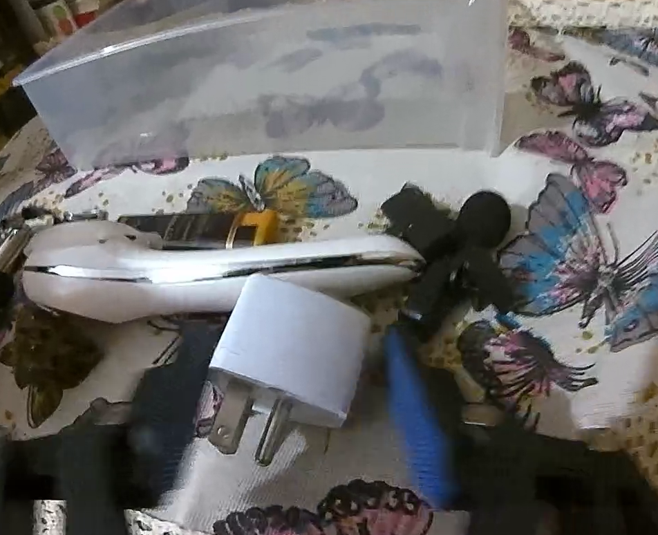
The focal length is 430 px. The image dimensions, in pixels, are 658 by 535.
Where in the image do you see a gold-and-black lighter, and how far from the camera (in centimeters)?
[196, 229], 16.7 centimeters

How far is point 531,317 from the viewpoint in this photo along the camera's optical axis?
0.422ft

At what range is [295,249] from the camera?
0.426 ft

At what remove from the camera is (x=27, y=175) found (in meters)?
0.24

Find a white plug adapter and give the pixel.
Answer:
[289,359]

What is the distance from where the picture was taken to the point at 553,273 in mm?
138

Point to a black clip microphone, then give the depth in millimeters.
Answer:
(459, 242), 144 millimeters

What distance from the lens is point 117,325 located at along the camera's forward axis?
15.2cm

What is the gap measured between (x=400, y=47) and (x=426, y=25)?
1.4 centimetres

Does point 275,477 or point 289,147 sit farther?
point 289,147

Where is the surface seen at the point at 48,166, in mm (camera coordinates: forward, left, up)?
(245, 195, 67)

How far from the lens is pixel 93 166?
0.23 metres

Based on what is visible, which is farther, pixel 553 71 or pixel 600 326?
pixel 553 71

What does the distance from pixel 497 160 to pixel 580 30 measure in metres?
0.20

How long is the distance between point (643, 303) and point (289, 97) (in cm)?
16.2

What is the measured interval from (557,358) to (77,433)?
0.13m

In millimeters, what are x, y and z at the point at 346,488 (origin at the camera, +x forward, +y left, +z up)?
(105, -6, -60)

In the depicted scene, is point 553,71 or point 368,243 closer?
point 368,243

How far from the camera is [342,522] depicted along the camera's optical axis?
99mm

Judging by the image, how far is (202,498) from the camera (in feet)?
0.35
